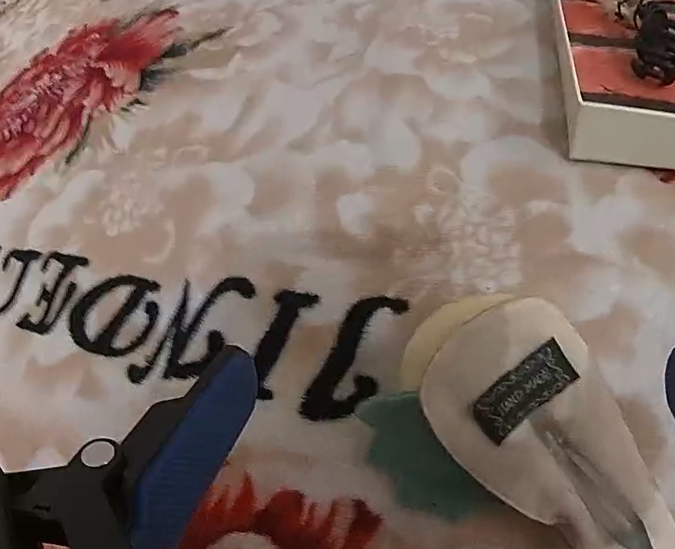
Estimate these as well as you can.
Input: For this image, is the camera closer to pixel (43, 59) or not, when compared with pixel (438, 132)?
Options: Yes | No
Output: No
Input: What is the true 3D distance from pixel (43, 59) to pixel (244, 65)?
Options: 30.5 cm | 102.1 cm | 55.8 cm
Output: 30.5 cm
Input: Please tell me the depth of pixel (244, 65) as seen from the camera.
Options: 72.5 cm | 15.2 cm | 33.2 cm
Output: 33.2 cm
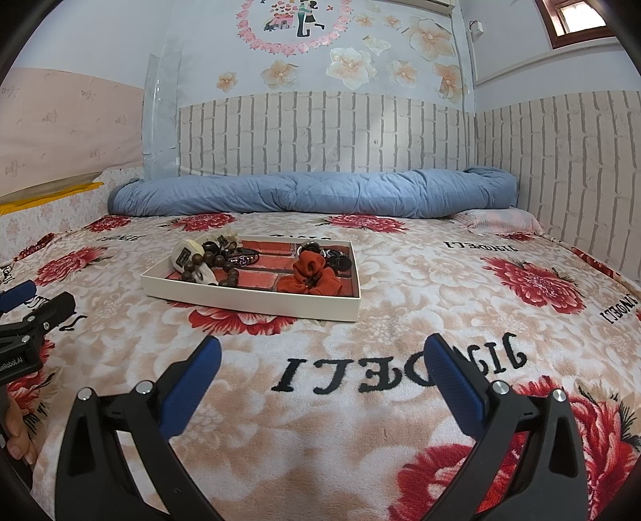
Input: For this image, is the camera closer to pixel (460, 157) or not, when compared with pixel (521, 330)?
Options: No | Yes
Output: No
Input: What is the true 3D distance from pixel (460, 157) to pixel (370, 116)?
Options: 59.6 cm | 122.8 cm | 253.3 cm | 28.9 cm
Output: 59.6 cm
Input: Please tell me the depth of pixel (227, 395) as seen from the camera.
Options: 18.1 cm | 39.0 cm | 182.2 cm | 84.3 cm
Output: 18.1 cm
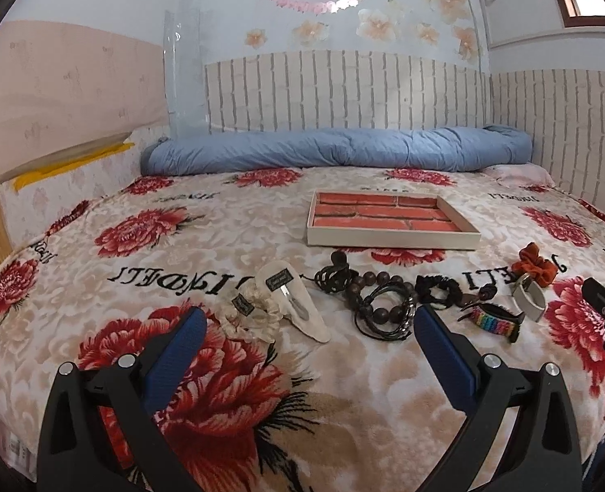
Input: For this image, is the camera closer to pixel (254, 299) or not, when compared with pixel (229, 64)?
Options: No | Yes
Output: Yes
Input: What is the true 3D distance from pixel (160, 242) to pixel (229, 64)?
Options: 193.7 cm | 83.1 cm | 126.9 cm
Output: 126.9 cm
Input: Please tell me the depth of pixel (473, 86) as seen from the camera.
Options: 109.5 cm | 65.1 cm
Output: 109.5 cm
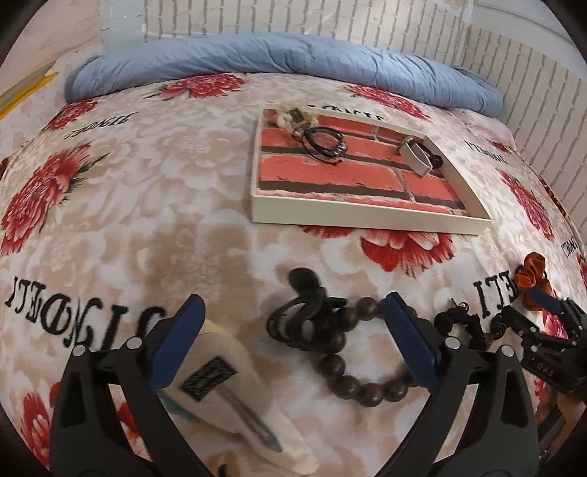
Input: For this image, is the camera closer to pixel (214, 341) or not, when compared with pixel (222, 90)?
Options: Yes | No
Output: Yes
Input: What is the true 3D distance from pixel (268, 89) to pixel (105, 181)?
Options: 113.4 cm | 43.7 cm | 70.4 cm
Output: 43.7 cm
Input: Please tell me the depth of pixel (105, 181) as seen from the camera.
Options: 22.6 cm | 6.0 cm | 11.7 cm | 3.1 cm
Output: 22.6 cm
